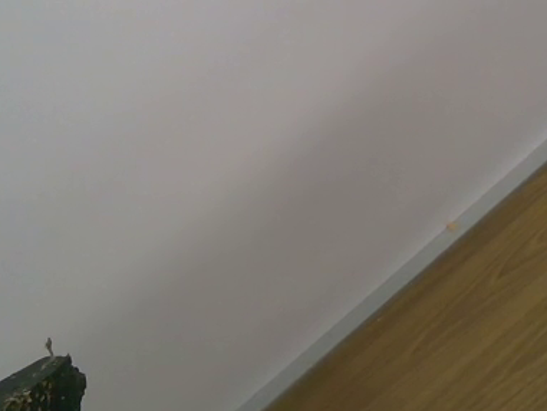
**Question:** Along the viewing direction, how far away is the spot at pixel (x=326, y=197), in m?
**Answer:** 0.493 metres.

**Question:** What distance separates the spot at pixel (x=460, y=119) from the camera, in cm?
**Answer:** 49.6 centimetres.

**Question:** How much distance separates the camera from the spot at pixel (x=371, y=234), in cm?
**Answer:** 53.4 centimetres.

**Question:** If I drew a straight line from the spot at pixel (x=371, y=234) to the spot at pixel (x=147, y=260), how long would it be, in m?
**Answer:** 0.205 metres.

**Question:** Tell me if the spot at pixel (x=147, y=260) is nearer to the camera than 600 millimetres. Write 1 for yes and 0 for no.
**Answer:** 1

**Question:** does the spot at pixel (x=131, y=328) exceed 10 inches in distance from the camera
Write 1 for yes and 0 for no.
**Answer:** 1

